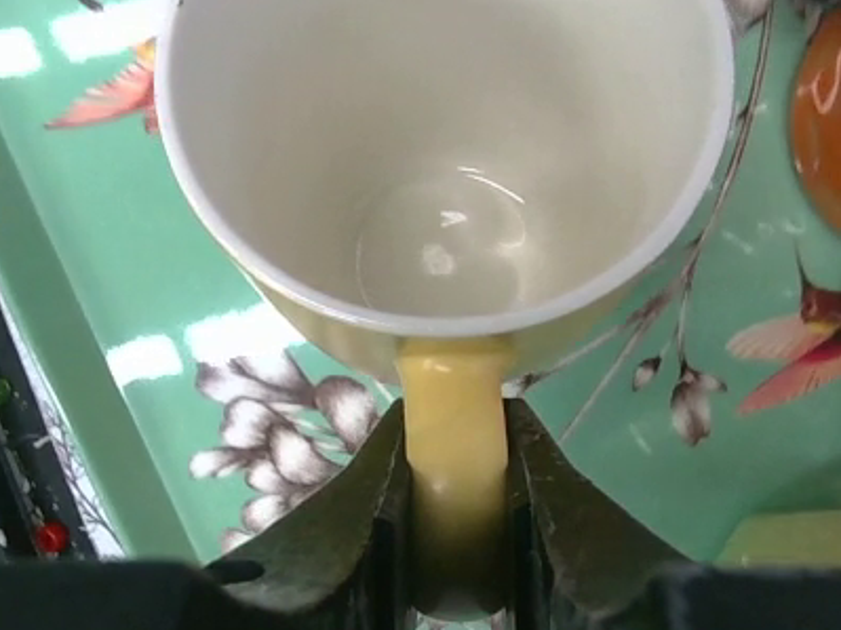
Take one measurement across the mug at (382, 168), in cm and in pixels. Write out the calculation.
Physical size: about 7.1 cm
Edge pixels: (159, 57), (625, 290)
Size in the image = sqrt((625 - 159)^2 + (290 - 57)^2) = 521 px
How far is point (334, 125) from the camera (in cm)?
16.0
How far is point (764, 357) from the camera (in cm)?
24.4
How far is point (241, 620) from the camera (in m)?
0.040
